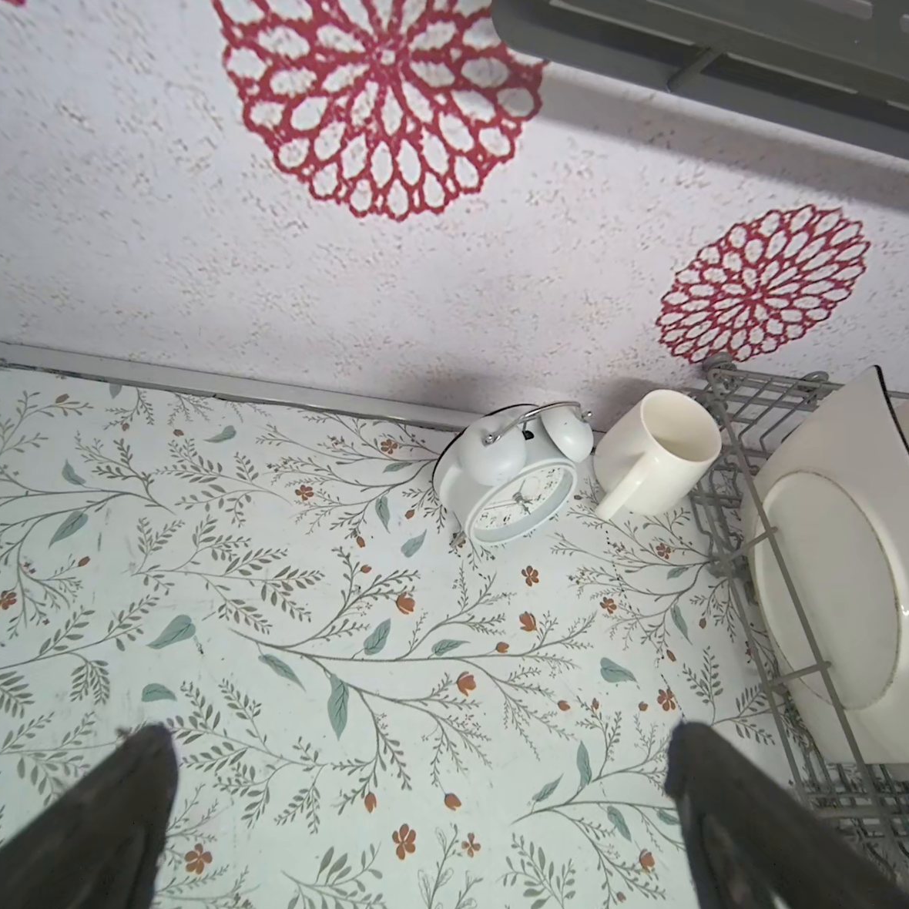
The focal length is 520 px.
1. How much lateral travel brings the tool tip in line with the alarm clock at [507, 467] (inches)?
It's 1.8 inches right.
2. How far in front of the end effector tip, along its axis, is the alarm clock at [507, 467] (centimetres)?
24.5 centimetres from the fingertips.
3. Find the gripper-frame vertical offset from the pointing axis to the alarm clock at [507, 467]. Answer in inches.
You'd move 2.9 inches down.
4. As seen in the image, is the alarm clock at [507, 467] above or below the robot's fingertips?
The alarm clock at [507, 467] appears above the robot's fingertips in the image.
